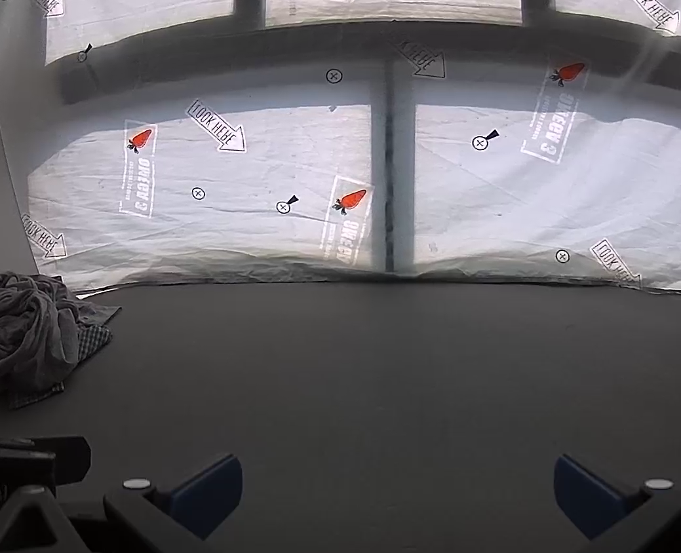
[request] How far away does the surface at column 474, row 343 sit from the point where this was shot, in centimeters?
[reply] 74.5 centimeters
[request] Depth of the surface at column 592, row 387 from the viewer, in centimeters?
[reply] 60.4 centimeters
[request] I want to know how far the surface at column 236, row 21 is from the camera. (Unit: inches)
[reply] 34.1 inches
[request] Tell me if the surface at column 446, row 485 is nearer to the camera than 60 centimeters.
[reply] Yes
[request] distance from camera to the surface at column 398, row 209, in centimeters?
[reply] 95.3 centimeters
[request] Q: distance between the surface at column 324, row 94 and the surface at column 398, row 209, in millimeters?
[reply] 269 millimeters
